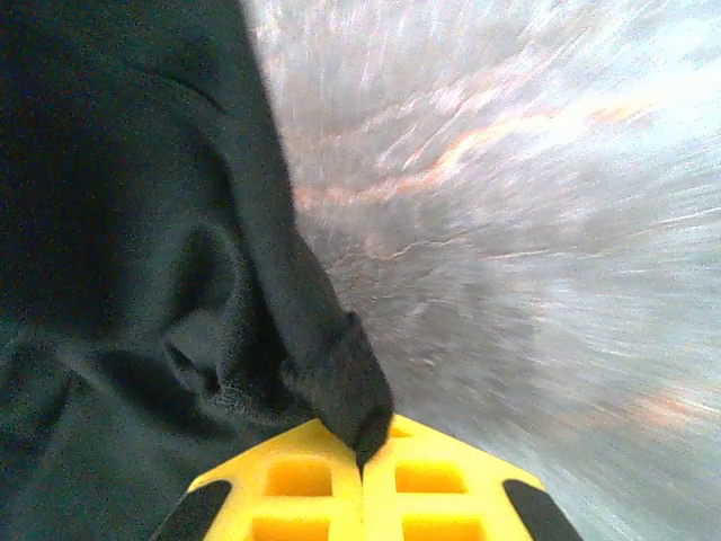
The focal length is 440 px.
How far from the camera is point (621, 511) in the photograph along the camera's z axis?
121 mm

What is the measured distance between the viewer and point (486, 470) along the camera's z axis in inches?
2.61

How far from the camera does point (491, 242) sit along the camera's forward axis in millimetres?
161

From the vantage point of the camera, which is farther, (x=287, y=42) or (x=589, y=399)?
(x=287, y=42)

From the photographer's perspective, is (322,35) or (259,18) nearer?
(322,35)

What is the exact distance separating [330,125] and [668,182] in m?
0.14

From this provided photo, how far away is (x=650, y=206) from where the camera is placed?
0.14m

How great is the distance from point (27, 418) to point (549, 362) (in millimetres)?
262

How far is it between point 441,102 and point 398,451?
158mm

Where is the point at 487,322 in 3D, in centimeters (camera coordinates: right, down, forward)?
(4.3, 2.0, 15.4)

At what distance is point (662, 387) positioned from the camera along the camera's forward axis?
0.12 meters

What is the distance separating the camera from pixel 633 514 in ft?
0.39

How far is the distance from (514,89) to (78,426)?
26.1 centimetres

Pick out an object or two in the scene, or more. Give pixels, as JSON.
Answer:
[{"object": "t-shirt", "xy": [339, 373]}]

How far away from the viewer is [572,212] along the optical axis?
0.15 m

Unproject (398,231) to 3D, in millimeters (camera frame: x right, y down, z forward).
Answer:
(14, -15, 182)

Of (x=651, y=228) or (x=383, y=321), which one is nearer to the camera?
(x=651, y=228)

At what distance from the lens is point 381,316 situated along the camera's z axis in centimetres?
17.4
